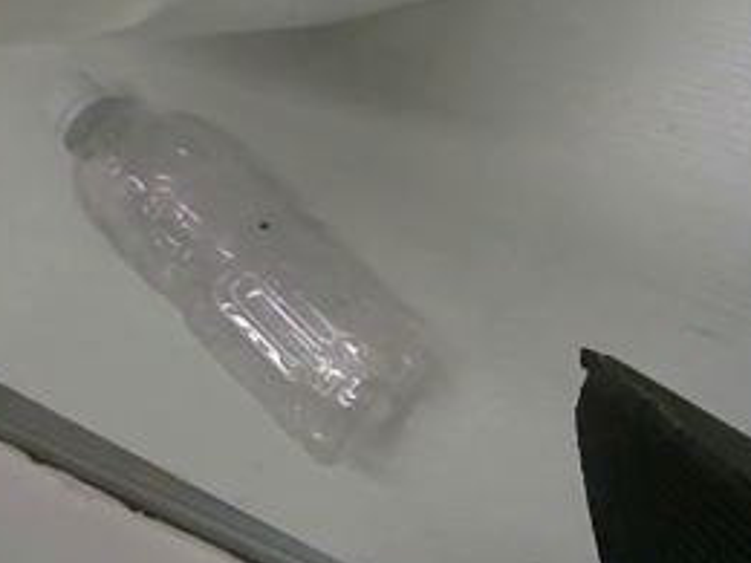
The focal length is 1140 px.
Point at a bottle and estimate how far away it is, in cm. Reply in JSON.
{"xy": [281, 304], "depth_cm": 46.6}
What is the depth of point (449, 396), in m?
0.475
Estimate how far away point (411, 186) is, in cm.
47.6
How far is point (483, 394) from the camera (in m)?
0.468
